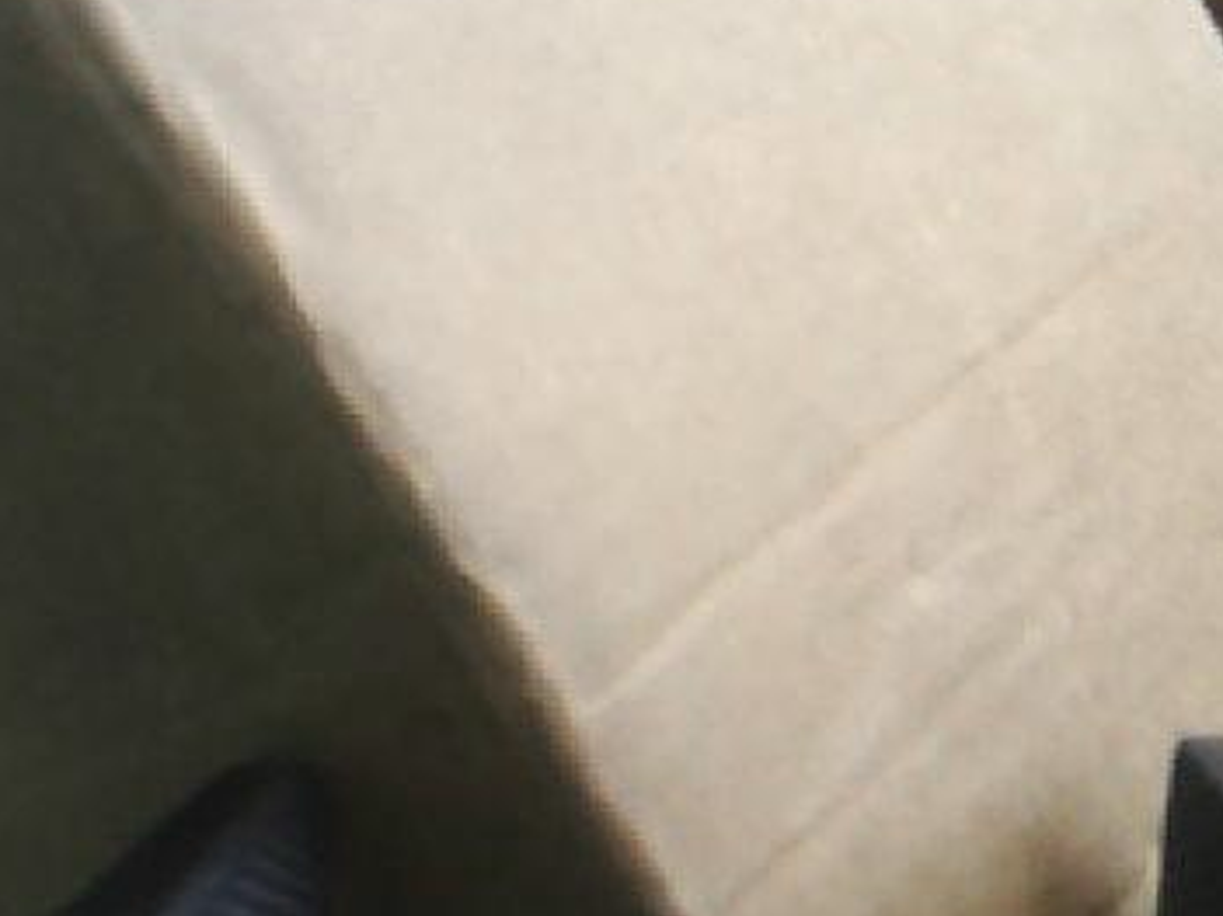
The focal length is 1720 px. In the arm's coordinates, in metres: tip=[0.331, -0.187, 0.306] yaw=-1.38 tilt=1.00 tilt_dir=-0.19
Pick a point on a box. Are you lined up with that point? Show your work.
Box: pixel (569, 262)
Spot straight below the gripper: (754, 869)
Offset right in the image ≈ -0.022 m
Offset up in the image ≈ 0.034 m
Image right, in the arm's axes = (cos(yaw), sin(yaw)) = (cos(-1.38), sin(-1.38)) = (0.190, -0.982)
Image up, in the arm's axes = (-sin(yaw), cos(yaw)) = (0.982, 0.190)
Move = offset right × image right + offset up × image up = -0.022 × (0.190, -0.982) + 0.034 × (0.982, 0.190) = (0.029, 0.028) m
Goal = tip + move = (0.331, -0.187) + (0.029, 0.028) = (0.360, -0.159) m
Distance to move = √(0.029² + 0.028²) = 0.040 m
Lined up (within 0.02 m)? 0.040 ≥ 0.02, so no
